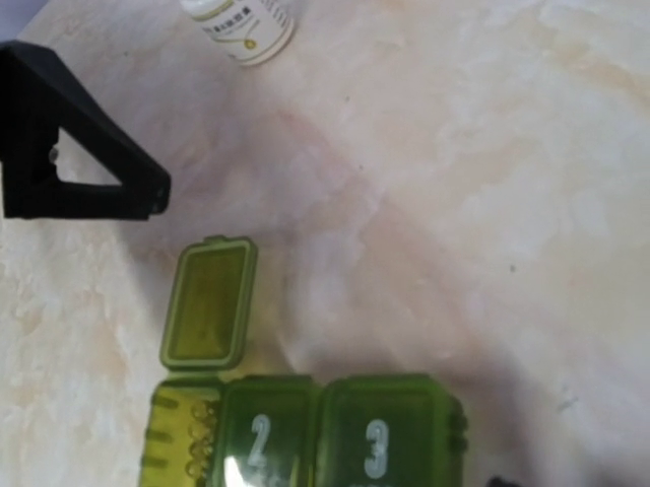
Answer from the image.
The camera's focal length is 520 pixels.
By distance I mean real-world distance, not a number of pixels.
- distance from the spot at pixel (x=116, y=309) to the spot at pixel (x=450, y=462): 15.2 cm
- camera range to the spot at pixel (x=308, y=473): 10.7 cm
- straight-line distance the spot at pixel (x=550, y=321) to the spot at pixel (x=93, y=103): 15.9 cm
- the spot at pixel (x=507, y=28) ↔ the spot at pixel (x=584, y=221) distance: 7.7 cm
- distance camera to the spot at pixel (x=507, y=28): 16.2 cm
- the spot at pixel (x=584, y=221) distance to camera: 12.4 cm
